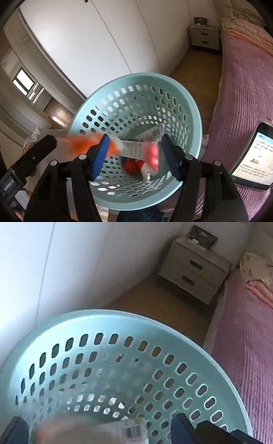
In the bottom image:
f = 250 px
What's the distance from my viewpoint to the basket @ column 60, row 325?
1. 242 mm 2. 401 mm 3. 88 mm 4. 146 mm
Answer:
1. 242 mm
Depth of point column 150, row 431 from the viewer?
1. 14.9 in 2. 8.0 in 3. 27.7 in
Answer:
1. 14.9 in
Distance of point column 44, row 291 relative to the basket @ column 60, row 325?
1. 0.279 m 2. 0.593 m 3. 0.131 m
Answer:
2. 0.593 m
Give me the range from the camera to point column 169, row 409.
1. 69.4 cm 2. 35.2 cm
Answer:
2. 35.2 cm
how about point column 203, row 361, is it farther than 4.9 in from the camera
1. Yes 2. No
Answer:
1. Yes
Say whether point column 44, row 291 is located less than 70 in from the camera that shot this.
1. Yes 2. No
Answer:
1. Yes
